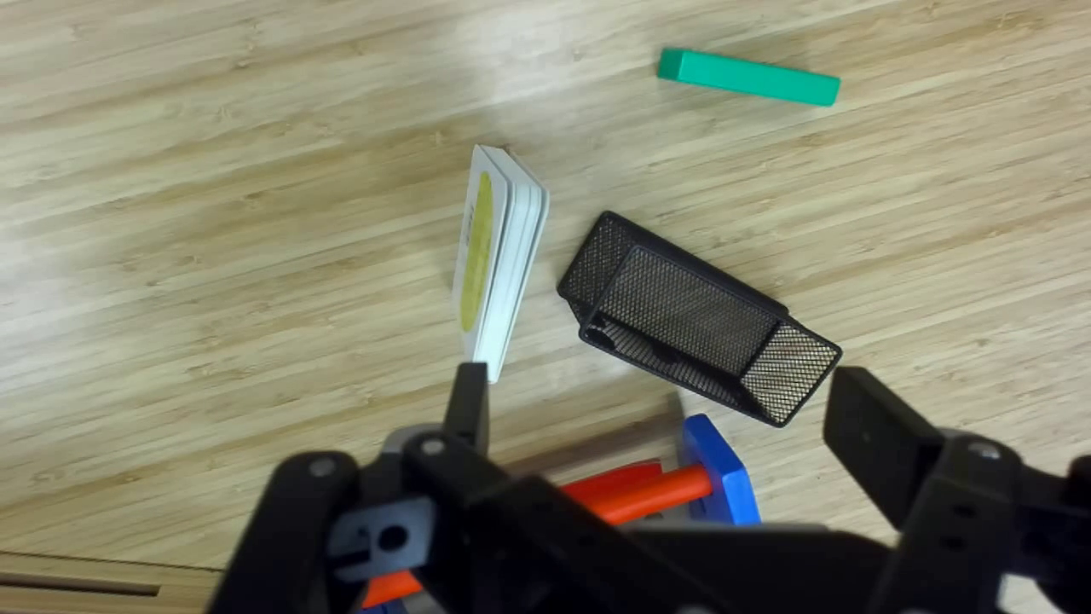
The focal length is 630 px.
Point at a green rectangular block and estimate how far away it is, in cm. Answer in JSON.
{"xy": [699, 69], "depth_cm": 31.4}
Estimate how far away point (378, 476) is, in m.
0.114
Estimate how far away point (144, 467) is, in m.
0.377
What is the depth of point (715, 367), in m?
0.410
